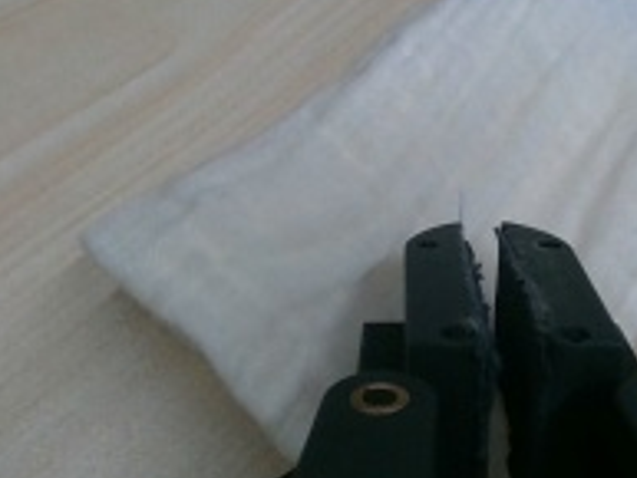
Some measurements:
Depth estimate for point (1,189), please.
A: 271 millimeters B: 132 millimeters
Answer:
B
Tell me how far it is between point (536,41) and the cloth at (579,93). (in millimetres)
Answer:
16 millimeters
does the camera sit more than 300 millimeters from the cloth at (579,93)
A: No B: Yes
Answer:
A
